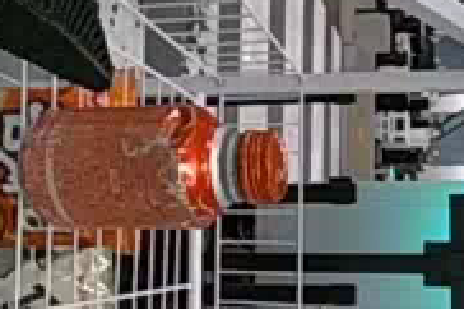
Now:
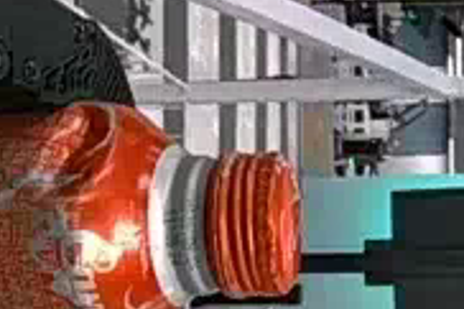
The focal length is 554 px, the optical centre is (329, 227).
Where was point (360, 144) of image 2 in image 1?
[400, 153]
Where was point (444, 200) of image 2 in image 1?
out of view
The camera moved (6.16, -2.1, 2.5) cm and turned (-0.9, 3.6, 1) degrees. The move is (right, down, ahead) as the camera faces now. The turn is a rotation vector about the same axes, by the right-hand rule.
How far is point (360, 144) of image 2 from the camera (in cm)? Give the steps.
Same point in image 1: (400, 153)
Lens distortion: small
Corrected for the turn = (400, 153) rotated by (0.9, -3.6, -1) degrees = (364, 144)
Disparity in x = 364 - 360 = 4 px, too small to triangulate
Depth: about 812.4 cm
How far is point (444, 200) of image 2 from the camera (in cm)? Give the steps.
Same point in image 1: out of view, so can't triangulate
Depth: about 140.7 cm
